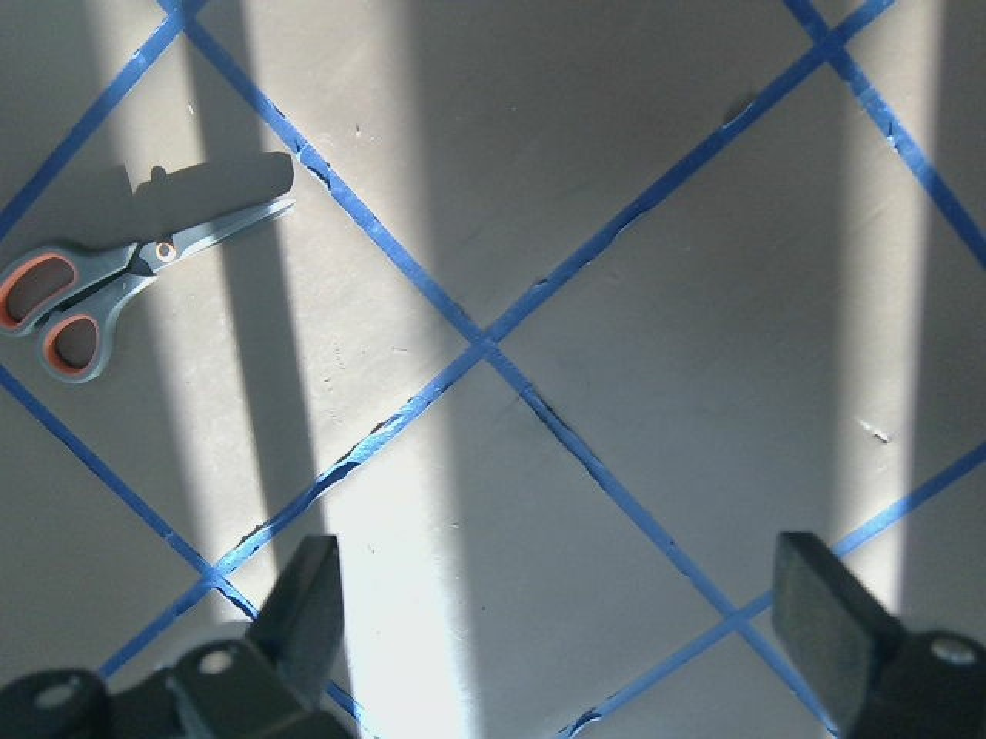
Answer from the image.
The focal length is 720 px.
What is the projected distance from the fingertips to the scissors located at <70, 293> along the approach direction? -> I'd say 25.3 centimetres.
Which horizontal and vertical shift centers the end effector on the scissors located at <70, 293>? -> Adjust 26.4 centimetres left and 2.9 centimetres up.
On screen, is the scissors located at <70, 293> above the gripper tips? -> Yes.
